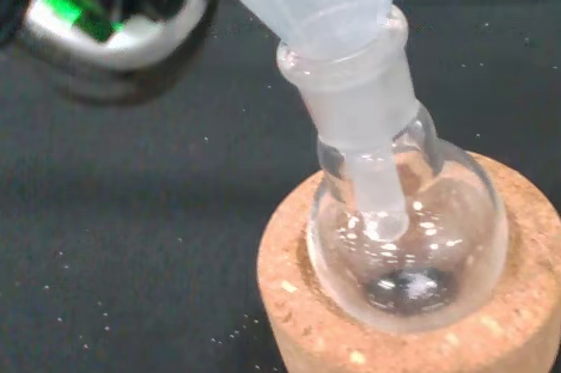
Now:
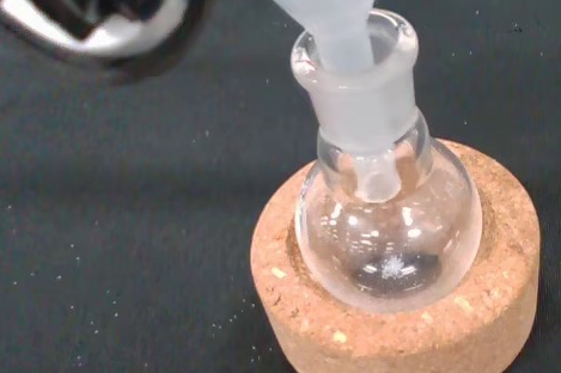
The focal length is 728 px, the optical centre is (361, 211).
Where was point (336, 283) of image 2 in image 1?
[350, 299]
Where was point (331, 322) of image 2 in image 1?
[348, 341]
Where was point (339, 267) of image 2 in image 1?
[353, 281]
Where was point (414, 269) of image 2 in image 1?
[435, 285]
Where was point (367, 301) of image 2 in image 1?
[383, 320]
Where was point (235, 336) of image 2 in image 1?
[236, 354]
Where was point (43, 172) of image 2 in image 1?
[30, 176]
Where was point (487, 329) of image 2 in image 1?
[517, 352]
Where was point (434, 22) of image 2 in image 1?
[443, 31]
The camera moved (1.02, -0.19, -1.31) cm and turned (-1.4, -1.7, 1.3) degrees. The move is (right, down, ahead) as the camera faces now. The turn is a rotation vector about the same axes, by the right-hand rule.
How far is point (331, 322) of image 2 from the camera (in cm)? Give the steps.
Match in image 1: (348, 341)
Lens distortion: small
With the camera's turn undone = (348, 341) rotated by (1.4, 1.7, -1.3) degrees = (372, 323)
Shift in x = 372 - 331 = 41 px
Pixels from centre = 372 - 361 = 11 px
Depth = (focal length × move right - pixels from centre × move ahead) / shift = (728 × 1.02 - 11 × (-1.31)) / 41 = (742.56 - (-14.41)) / 41 = 756.97 / 41 = 18.5 cm
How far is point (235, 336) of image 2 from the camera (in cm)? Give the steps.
Match in image 1: (236, 354)
Lens distortion: small
With the camera's turn undone = (236, 354) rotated by (1.4, 1.7, -1.3) degrees = (262, 338)
Shift in x = 262 - 235 = 27 px
Pixels from centre = 262 - 361 = -99 px
Depth = (focal length × move right - pixels from centre × move ahead) / shift = (728 × 1.02 - (-99) × (-1.31)) / 27 = (742.56 - 129.69) / 27 = 612.87 / 27 = 22.7 cm
